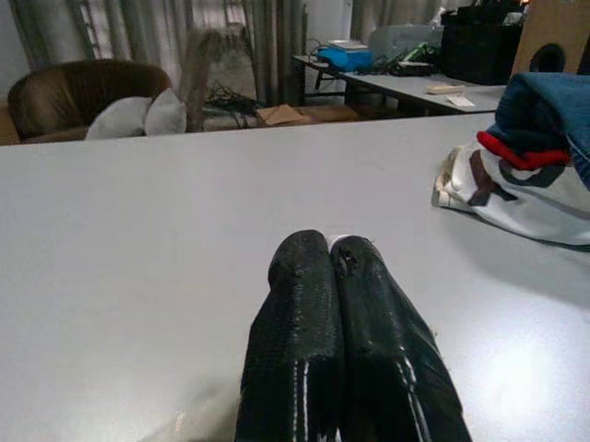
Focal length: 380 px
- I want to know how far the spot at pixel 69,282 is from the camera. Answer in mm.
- 314 millimeters
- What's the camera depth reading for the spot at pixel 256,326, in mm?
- 66 millimeters
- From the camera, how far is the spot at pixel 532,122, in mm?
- 420 millimeters
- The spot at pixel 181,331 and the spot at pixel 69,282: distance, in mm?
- 123 millimeters
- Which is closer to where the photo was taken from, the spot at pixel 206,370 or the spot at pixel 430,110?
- the spot at pixel 206,370
